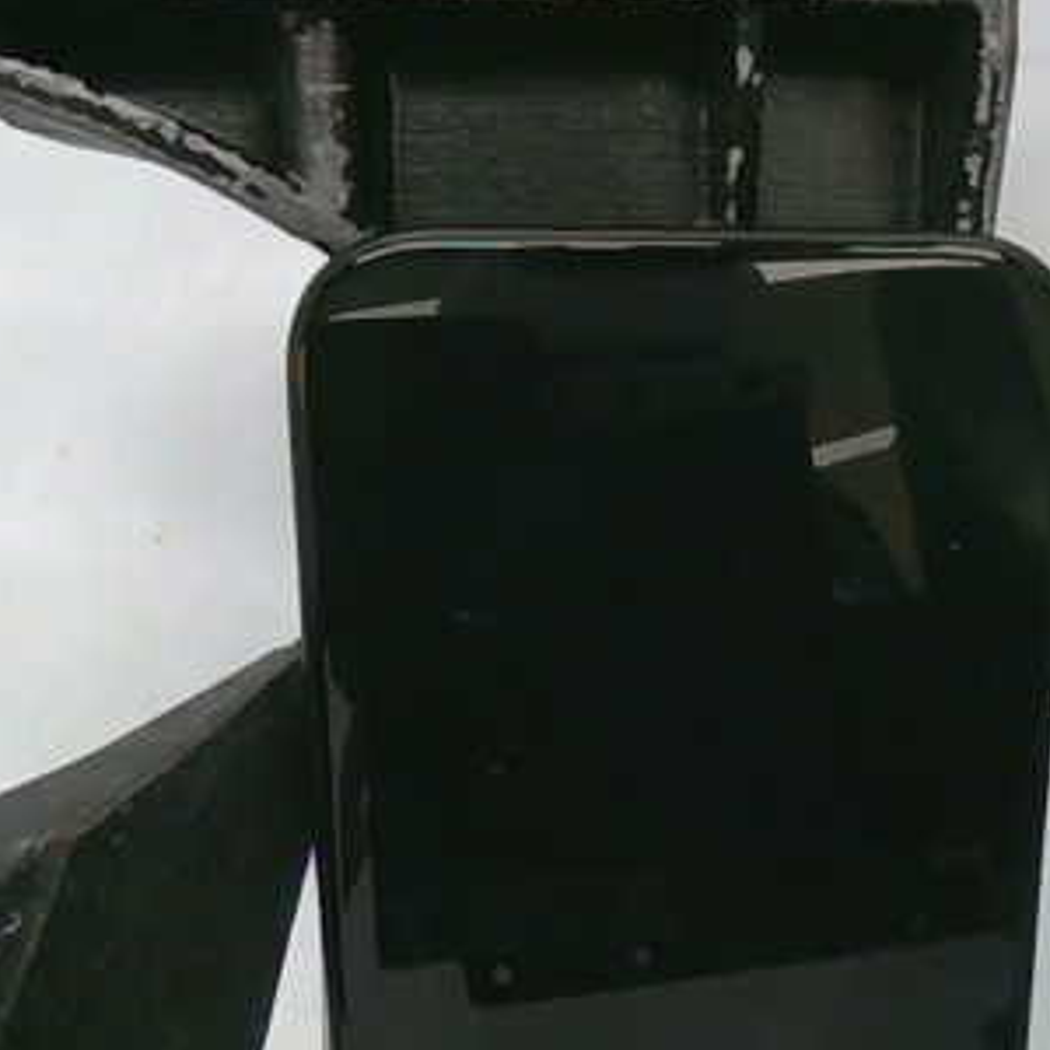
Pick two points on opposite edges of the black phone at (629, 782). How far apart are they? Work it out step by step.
Real size ≈ 6.6 cm
Opposite edges: (327, 782), (1044, 782)
Size in pixels = 1044 − 327 = 717 px
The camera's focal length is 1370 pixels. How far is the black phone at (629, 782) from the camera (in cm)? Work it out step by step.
Depth = focal length × real size ÷ size in pixels = 1370 × 6.6 ÷ 717 = 12.6 cm
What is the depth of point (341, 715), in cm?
11.9
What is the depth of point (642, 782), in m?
0.124
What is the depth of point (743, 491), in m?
0.121
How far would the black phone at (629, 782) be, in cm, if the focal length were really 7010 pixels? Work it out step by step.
Depth = focal length × real size ÷ size in pixels = 7010 × 6.6 ÷ 717 = 64.5 cm
